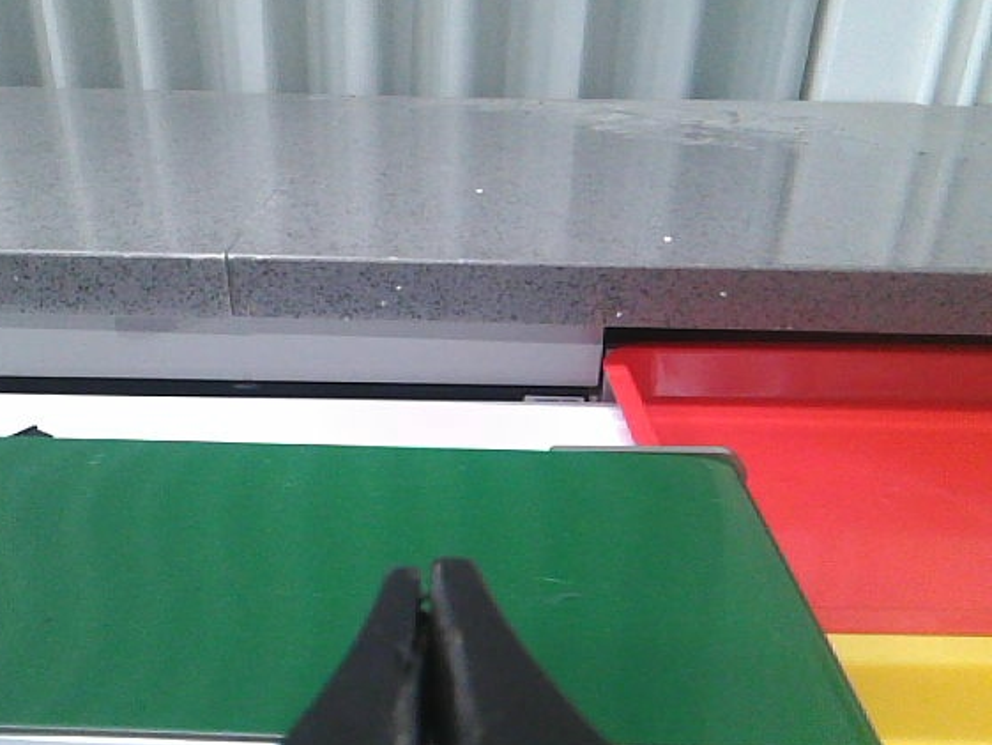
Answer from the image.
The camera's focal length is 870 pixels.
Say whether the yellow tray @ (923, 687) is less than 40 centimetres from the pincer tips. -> yes
